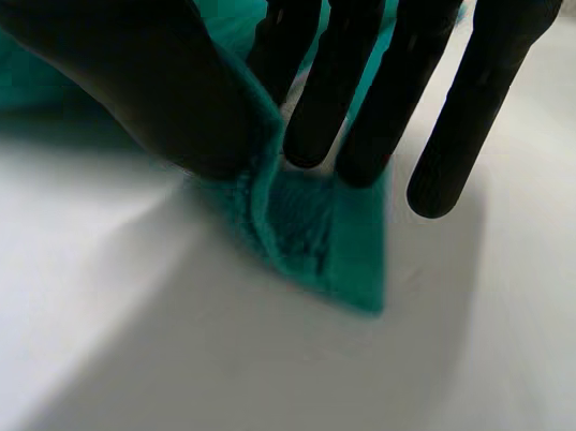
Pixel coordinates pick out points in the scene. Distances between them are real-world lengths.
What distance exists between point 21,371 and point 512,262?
14.5 cm

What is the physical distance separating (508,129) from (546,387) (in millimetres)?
146

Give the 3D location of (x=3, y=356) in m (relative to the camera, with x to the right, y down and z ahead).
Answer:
(-0.066, 0.033, 0.101)

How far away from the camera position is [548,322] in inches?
4.93

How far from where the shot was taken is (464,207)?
0.514 feet

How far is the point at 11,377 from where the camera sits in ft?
0.32

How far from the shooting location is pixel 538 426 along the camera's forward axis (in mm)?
104

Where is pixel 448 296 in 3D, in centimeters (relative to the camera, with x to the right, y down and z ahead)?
(4.9, 2.4, 12.7)

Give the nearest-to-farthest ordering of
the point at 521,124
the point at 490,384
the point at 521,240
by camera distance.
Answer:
the point at 490,384, the point at 521,240, the point at 521,124

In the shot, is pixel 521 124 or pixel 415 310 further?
pixel 521 124

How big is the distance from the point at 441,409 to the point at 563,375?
0.04 metres

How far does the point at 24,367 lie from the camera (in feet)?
0.33

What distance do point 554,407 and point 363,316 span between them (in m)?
0.05

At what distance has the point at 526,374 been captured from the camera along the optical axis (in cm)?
11.3

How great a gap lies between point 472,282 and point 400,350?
37 mm

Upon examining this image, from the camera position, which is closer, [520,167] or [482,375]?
[482,375]

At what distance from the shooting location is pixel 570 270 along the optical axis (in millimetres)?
143

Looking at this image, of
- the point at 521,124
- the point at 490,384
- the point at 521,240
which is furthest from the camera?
the point at 521,124

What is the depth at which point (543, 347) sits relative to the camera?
119 millimetres

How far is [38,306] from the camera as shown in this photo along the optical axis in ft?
0.36

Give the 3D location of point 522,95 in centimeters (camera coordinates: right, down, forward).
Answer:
(14.6, -7.4, 25.4)

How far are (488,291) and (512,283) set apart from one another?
10mm
